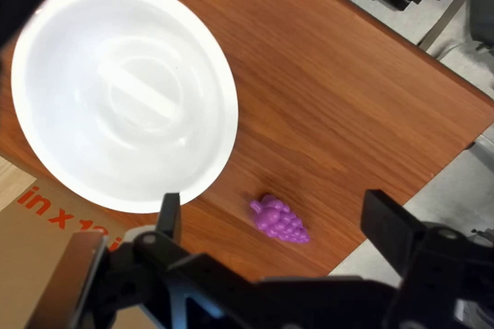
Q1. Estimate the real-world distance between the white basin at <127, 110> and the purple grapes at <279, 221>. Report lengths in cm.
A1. 20.7 cm

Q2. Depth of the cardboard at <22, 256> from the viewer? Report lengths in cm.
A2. 36.6 cm

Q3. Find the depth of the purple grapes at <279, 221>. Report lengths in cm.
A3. 36.5 cm

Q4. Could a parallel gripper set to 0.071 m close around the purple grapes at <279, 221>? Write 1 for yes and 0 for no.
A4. 1

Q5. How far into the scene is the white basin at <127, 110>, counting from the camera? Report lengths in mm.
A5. 369 mm

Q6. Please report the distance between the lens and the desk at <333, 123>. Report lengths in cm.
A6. 33.9 cm

